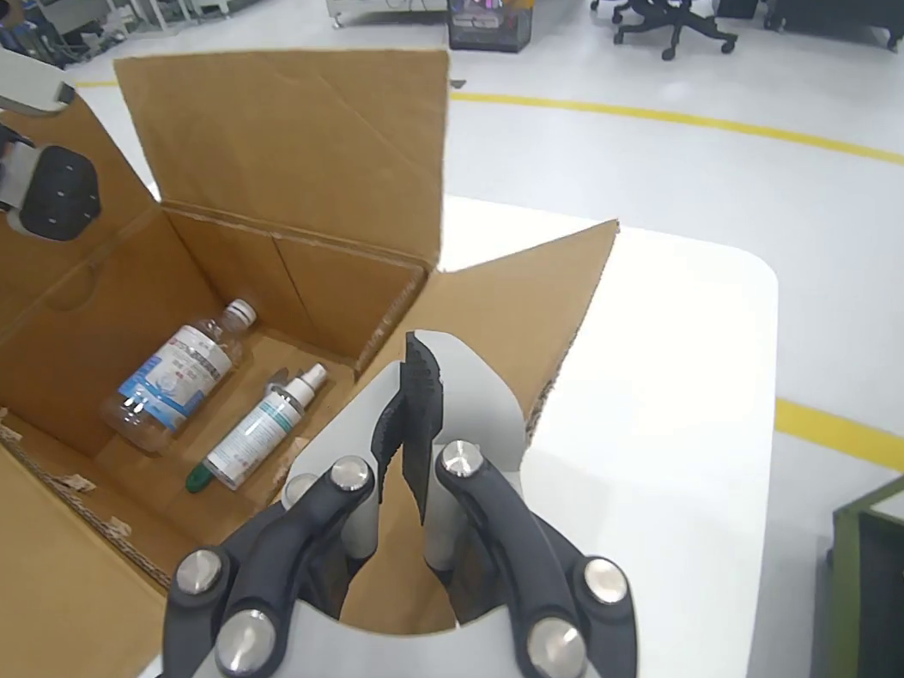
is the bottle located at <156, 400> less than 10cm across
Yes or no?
yes
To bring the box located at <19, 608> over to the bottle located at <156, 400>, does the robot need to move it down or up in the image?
up
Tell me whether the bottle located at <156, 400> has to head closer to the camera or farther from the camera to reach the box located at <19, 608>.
closer
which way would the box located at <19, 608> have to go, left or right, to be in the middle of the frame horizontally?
right
